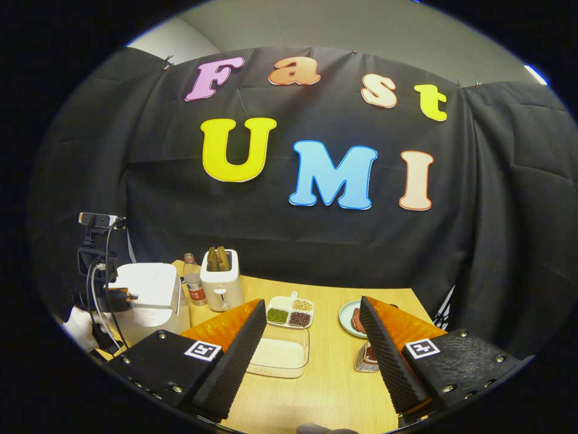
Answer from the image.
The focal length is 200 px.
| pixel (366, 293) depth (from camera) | 674 millimeters. |
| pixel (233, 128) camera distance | 705 millimeters. |
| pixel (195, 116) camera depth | 695 millimeters. |
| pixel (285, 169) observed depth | 742 millimeters. |
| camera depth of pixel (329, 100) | 658 millimeters. |
